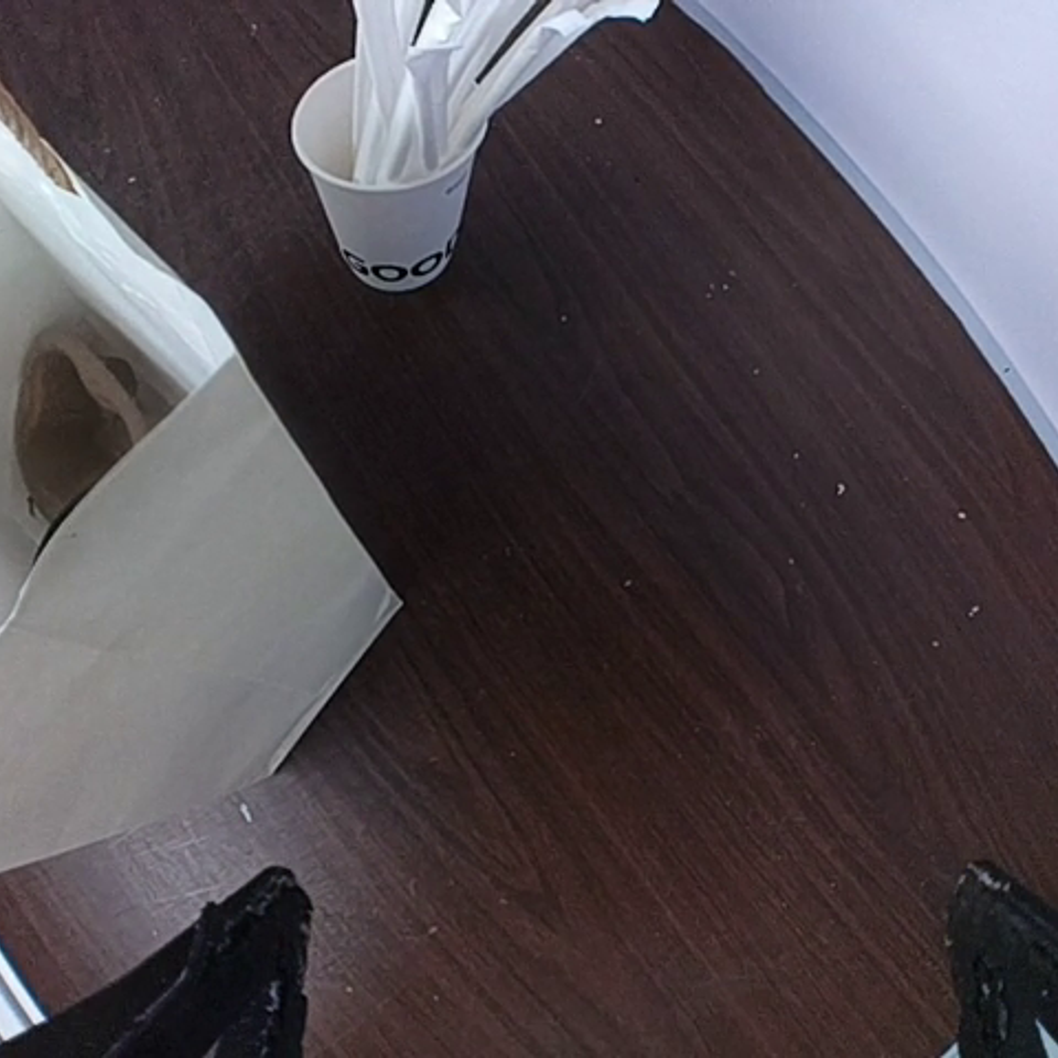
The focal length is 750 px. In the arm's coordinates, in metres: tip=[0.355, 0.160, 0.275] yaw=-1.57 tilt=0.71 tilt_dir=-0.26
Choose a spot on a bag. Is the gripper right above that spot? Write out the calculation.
Bag: at (106, 688)
Spot straight below the gripper: (510, 781)
Offset right in the image ~ -0.093 m
Offset up in the image ~ 0.030 m
Image right, in the arm's axes = (cos(yaw), sin(yaw)) = (cos(-1.57), sin(-1.57)) = (0.001, -1.000)
Image up, in the arm's axes = (-sin(yaw), cos(yaw)) = (1.000, 0.001)
Move = offset right * image right + offset up * image up = -0.093 * (0.001, -1.000) + 0.030 * (1.000, 0.001) = (0.030, 0.093) m
New position = tip + move = (0.355, 0.160) + (0.030, 0.093) = (0.385, 0.253) m
Distance to move = sqrt(0.030**2 + 0.093**2) = 0.098 m
Lined up (within 0.02 m)? 0.098 >= 0.02, so no
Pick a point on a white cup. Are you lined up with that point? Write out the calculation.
White cup: at (395, 232)
Spot straight below the gripper: (510, 781)
Offset right in the image ~ -0.066 m
Offset up in the image ~ 0.245 m
Image right, in the arm's axes = (cos(yaw), sin(yaw)) = (cos(-1.57), sin(-1.57)) = (0.001, -1.000)
Image up, in the arm's axes = (-sin(yaw), cos(yaw)) = (1.000, 0.001)
Move = offset right * image right + offset up * image up = -0.066 * (0.001, -1.000) + 0.245 * (1.000, 0.001) = (0.245, 0.066) m
New position = tip + move = (0.355, 0.160) + (0.245, 0.066) = (0.600, 0.226) m
Distance to move = sqrt(0.245**2 + 0.066**2) = 0.254 m
Lined up (within 0.02 m)? 0.254 >= 0.02, so no
